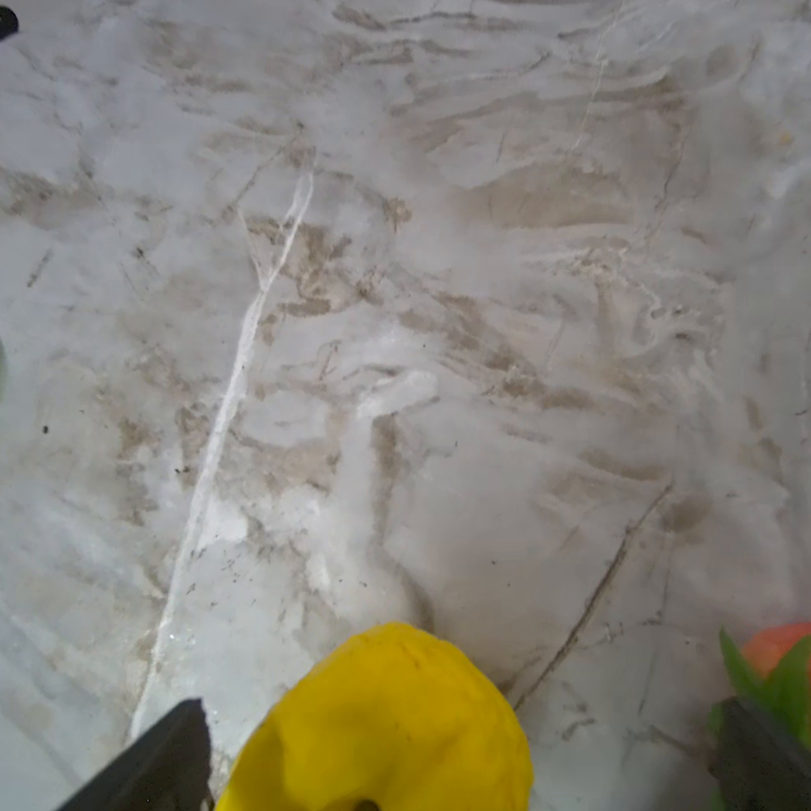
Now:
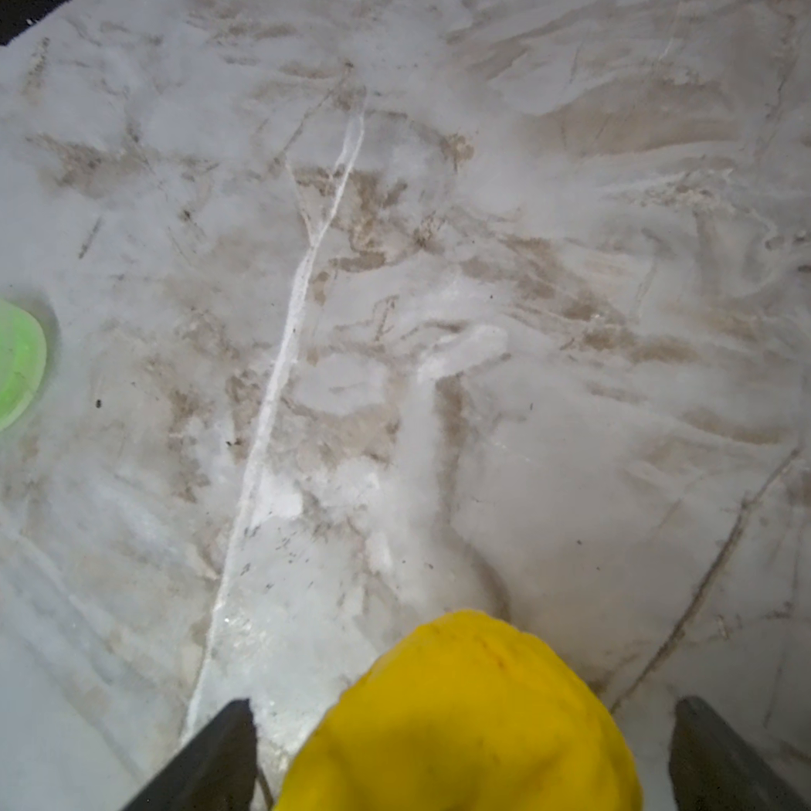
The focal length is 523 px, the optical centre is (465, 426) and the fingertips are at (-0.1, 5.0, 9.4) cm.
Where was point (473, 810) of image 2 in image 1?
[390, 781]
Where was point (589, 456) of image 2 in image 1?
[504, 488]
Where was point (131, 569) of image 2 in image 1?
[76, 589]
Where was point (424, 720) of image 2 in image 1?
[353, 710]
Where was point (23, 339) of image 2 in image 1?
out of view
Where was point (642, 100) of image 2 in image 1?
[556, 183]
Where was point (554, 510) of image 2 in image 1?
[473, 535]
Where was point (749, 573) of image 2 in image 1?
[630, 588]
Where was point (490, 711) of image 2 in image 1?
[405, 701]
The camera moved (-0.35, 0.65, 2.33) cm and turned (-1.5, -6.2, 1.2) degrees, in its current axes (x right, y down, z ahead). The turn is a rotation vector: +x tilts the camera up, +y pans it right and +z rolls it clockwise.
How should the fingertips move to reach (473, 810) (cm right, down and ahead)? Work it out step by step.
Match in image 1: (390, 781)
Lens distortion: small
Corrected for the turn = (390, 781) rotated by (1.5, 6.2, -1.2) degrees = (455, 759)
Disparity in y = 759 − 810 = -51 px
Pixels from centre = 759 − 426 = 333 px
Depth = (focal length × move down − pixels from centre × move ahead) ÷ disparity = (523 × 0.65 − 333 × 2.33) ÷ (-51) = (339.95 − 775.89) ÷ (-51) = -435.94 ÷ (-51) = 8.5 cm
Right of the camera ≈ 0.1 cm
Down from the camera ≈ 5.9 cm
Offset = (right, down, depth) − fingertips = (0.1, 5.9, 8.5) − (-0.1, 5.0, 9.4) = (0.2, 0.9, -0.9) cm
Would the fingertips close on that exact spot? yes
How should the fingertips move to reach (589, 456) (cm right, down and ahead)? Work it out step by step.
Match in image 1: (504, 488)
Lens distortion: small
Corrected for the turn = (504, 488) rotated by (1.5, 6.2, -1.2) degrees = (563, 473)
Disparity in x = 563 − 589 = -26 px
Pixels from centre = 563 − 465 = 98 px
Depth = (focal length × move right − pixels from centre × move ahead) ÷ disparity = (523 × (-0.35) − 98 × 2.33) ÷ (-26) = (-183.05 − 228.34) ÷ (-26) = -411.39 ÷ (-26) = 15.8 cm
Right of the camera = (x − centre x) × depth ÷ focal length = (589 − 465) × 15.8 ÷ 523 = 3.7 cm
Down from the camera = (y − centre y) × depth ÷ focal length = (456 − 426) × 15.8 ÷ 523 = 0.9 cm
Offset = (right, down, depth) − fingertips = (3.7, 0.9, 15.8) − (-0.1, 5.0, 9.4) = (3.8, -4.1, 6.4) cm
Would the fingertips close on that exact spot? no
